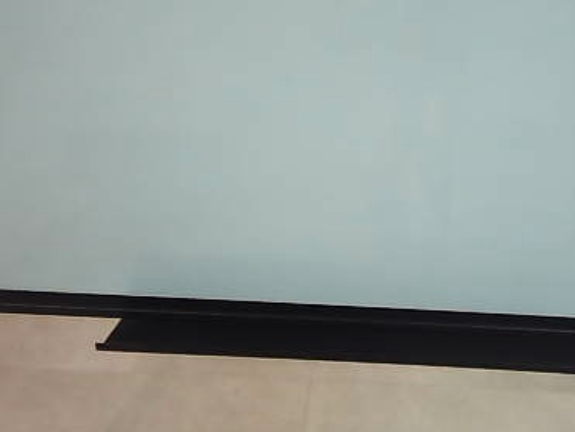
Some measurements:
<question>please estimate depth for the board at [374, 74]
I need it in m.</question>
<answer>0.486 meters</answer>
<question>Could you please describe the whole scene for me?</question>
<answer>A large, smooth, pale blue-grey panel that looks like a whiteboard fills most of the view, with a black frame along its bottom edge. A black ledge or tray sticks out below the frame, and a plain beige surface shows underneath. Nothing appears to be resting on the ledge.</answer>
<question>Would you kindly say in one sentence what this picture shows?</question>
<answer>It shows the lower part of a pale, black-framed board with an empty black ledge beneath it, against a beige surface.</answer>
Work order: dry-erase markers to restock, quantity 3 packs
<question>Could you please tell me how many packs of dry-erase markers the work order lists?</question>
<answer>The work order lists 3 packs of dry-erase markers.</answer>
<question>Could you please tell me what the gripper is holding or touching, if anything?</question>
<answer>No gripper is visible in the photo, and nothing is seen being held or touched.</answer>
